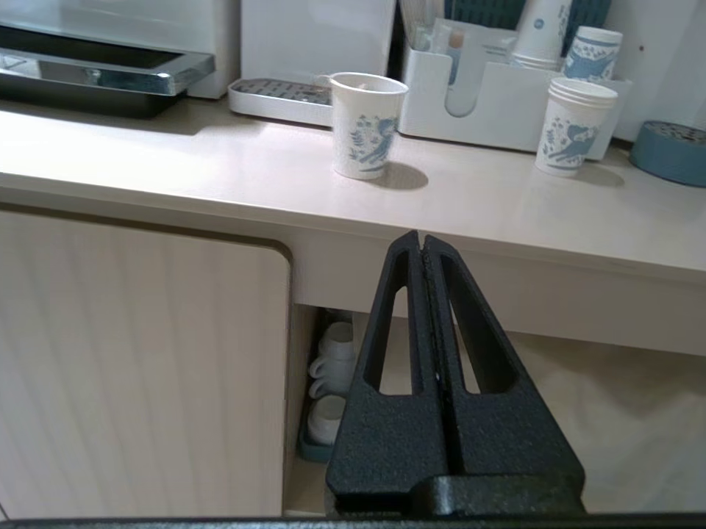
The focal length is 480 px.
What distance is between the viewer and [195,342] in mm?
503

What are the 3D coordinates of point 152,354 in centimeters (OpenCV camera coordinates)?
(-20.9, 9.4, 51.8)

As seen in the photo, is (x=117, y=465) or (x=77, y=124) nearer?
(x=77, y=124)

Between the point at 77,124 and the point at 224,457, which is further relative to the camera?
the point at 224,457

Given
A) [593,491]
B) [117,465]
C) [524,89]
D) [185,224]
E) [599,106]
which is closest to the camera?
[185,224]

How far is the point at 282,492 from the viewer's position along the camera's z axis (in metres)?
0.65

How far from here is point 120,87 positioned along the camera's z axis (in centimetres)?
51.2

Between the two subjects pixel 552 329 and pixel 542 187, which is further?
pixel 542 187

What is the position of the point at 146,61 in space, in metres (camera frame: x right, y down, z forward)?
(-0.234, -0.233, 0.566)

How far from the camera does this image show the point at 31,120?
0.52 meters

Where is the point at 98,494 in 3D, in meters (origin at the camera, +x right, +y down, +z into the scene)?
(-0.350, 0.319, 0.682)

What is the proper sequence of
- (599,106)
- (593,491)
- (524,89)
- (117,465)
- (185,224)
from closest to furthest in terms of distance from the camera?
(185,224)
(599,106)
(524,89)
(117,465)
(593,491)

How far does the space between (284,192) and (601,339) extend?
0.35 meters

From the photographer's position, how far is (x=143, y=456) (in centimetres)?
62.2

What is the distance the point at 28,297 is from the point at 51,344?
0.06 meters

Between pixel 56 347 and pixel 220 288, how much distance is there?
0.21 m

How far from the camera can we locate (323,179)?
1.572ft

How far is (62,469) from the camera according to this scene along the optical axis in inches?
25.67

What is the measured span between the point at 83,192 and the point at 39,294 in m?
0.13

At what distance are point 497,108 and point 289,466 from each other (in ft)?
1.83

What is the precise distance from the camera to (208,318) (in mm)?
484

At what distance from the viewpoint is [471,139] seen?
61.5 cm

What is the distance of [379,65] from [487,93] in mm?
150
